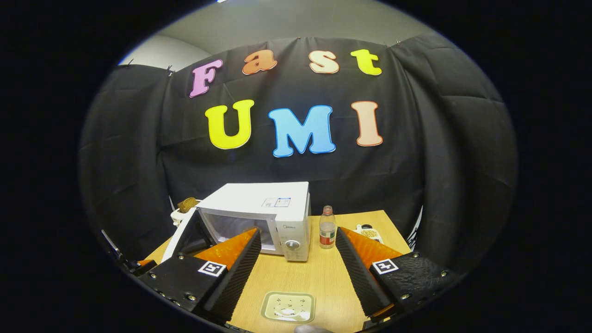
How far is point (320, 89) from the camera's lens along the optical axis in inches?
27.84

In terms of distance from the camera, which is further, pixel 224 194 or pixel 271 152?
pixel 271 152

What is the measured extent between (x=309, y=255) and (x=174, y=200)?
40.37 inches

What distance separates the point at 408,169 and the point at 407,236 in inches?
24.10

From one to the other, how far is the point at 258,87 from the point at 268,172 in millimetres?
567

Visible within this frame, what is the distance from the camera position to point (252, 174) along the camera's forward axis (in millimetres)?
816

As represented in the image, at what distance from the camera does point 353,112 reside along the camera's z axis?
0.72 metres

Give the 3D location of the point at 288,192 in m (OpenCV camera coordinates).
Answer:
(-0.028, 0.093, 0.545)

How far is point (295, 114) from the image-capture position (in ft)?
2.44

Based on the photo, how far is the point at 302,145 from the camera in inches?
30.46

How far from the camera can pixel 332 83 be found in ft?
2.27

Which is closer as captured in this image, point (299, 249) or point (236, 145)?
point (299, 249)

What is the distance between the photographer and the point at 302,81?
0.70 metres

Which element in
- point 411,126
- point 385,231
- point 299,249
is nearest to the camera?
point 299,249

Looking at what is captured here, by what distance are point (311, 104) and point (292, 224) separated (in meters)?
0.68

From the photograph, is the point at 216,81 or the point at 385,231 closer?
the point at 385,231

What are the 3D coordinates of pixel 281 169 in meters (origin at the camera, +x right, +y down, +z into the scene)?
(-0.082, -0.004, 0.807)

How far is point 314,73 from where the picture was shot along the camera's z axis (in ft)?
2.24

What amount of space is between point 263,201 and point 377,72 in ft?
3.45

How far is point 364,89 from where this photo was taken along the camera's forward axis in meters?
0.68

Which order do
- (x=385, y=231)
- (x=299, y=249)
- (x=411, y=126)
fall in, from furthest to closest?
(x=411, y=126)
(x=385, y=231)
(x=299, y=249)

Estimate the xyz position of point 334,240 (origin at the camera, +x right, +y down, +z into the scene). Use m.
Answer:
(0.142, 0.299, 0.489)

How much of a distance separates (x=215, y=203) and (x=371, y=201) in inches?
31.59
